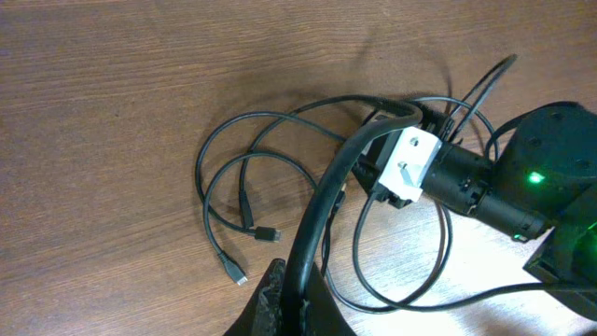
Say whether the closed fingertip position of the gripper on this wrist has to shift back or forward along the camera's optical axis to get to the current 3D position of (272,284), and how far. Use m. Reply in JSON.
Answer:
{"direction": "back", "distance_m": 0.020}

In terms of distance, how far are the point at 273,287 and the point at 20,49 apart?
396mm

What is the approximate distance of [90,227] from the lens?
31.4 cm

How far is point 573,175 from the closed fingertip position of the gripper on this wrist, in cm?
19.8

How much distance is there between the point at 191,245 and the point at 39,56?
0.832 feet

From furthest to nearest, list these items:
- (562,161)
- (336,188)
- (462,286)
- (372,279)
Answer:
1. (462,286)
2. (372,279)
3. (562,161)
4. (336,188)

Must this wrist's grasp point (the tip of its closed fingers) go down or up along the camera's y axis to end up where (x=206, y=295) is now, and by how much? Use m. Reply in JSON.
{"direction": "down", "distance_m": 0.108}

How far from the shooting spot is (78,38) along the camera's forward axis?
0.321 metres

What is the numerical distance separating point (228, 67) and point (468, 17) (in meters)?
0.359

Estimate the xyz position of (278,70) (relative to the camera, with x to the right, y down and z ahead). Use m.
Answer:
(-0.026, -0.120, 0.370)

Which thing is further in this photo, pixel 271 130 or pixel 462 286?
pixel 462 286

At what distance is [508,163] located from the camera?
8.63 inches

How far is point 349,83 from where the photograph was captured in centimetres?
39.1

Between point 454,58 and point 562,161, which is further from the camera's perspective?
point 454,58

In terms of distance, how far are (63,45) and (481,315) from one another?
24.29 inches

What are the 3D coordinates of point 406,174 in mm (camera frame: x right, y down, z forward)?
(91, 5, 259)

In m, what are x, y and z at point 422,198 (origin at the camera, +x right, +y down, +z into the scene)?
(0.165, 0.040, 0.407)

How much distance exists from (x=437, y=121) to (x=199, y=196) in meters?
0.261

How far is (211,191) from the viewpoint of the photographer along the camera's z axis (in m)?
0.340

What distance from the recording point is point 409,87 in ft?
1.350

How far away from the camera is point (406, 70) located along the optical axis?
0.412 meters

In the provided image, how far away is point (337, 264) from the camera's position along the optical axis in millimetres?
375

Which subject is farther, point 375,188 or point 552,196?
point 375,188

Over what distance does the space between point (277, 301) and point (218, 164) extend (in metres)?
0.296

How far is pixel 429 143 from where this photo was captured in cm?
25.4

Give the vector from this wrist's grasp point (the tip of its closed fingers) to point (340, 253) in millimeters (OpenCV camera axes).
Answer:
(51, 71, 281)

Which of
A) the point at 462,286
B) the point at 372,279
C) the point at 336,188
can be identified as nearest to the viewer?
the point at 336,188
